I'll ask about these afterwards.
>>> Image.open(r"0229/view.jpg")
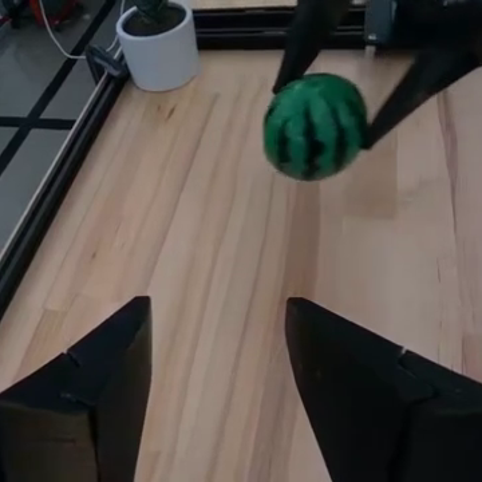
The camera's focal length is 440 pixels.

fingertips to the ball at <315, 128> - 0.151 meters.
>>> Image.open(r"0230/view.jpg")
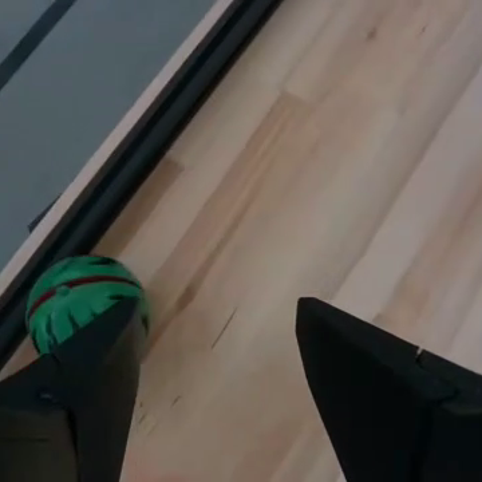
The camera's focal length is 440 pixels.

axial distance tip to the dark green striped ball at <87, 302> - 0.086 meters.
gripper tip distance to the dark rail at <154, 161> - 0.180 meters.
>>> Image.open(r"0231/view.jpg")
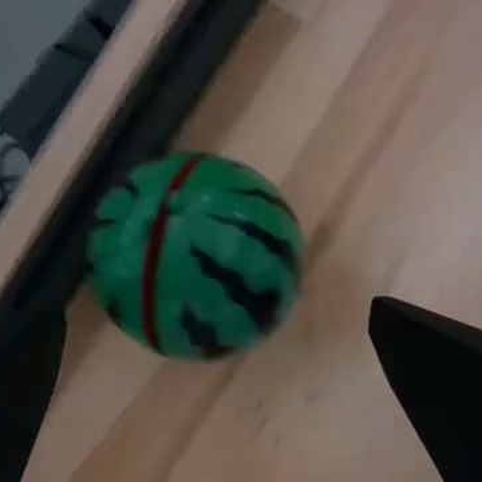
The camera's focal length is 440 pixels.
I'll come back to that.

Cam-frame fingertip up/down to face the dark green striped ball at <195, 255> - Up.
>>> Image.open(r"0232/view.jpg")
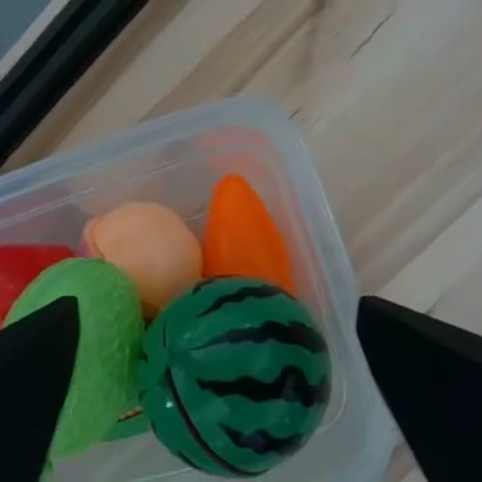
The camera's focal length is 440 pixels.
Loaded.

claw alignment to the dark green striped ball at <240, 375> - Right 0.006 meters, down 0.018 meters.
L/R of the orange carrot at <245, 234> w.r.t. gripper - Right.
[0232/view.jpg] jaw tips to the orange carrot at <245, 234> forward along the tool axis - 0.074 meters.
